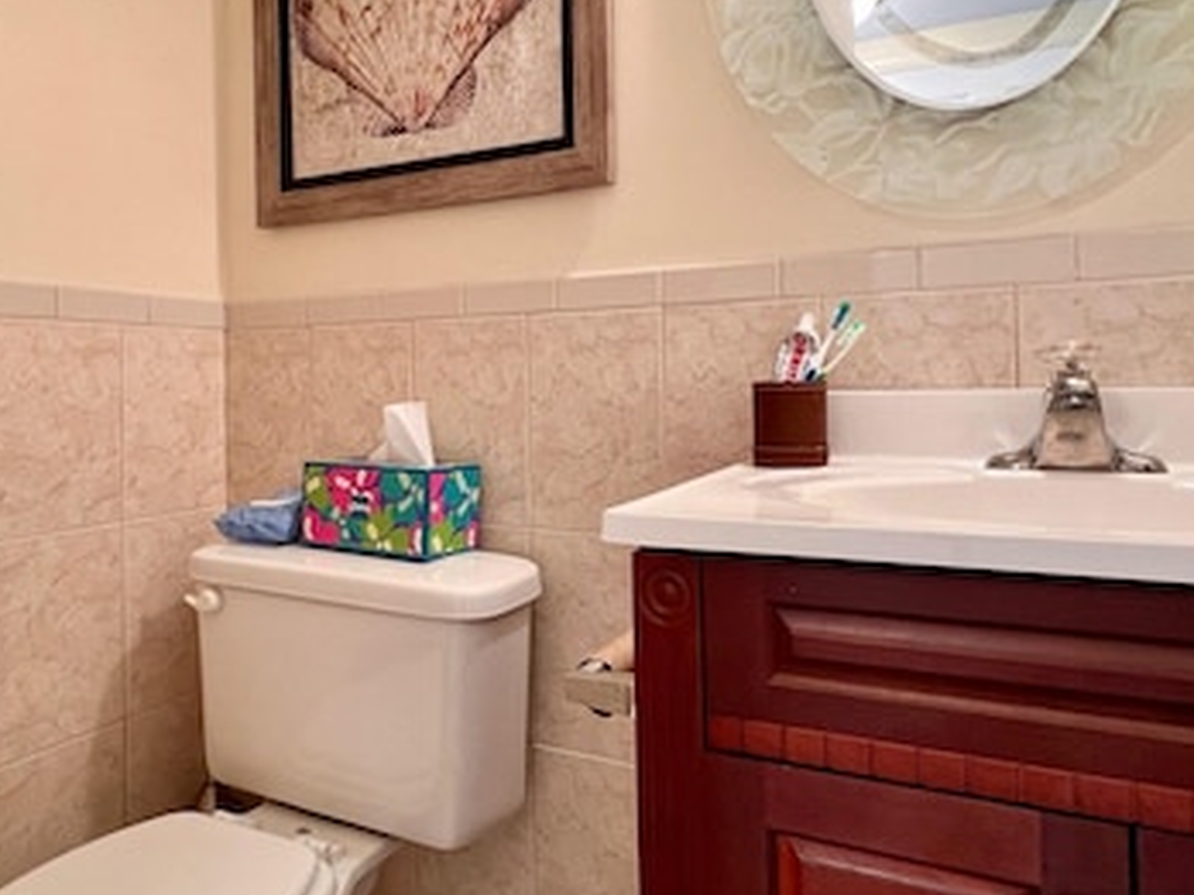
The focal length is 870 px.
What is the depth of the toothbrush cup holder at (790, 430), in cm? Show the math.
Opposite edges: (790, 380), (790, 469)
Physical size ≈ 9.8 cm
Size in the image = 469 - 380 = 89 px
Depth = focal length × physical size / size in the image = 870 × 9.8 / 89 = 95.8 cm
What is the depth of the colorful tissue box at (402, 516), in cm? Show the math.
Opposite edges: (299, 508), (482, 513)
Physical size ≈ 25.0 cm
Size in the image = √((482 - 299)² + (513 - 508)²) = 183 px
Depth = focal length × physical size / size in the image = 870 × 25.0 / 183 = 118.9 cm
